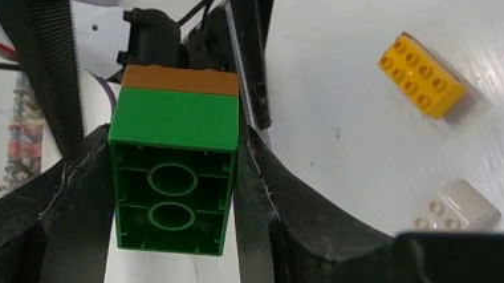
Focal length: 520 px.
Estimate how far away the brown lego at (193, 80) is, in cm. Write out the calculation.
Physical size ≈ 3.1 cm
Opposite edges: (124, 74), (239, 84)
Size in the image = √((239 - 124)² + (84 - 74)²) = 115 px
Depth = focal length × physical size / size in the image = 520 × 3.1 / 115 = 14.0 cm
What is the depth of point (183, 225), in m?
0.14
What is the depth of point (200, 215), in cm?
14.9
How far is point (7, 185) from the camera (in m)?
2.25
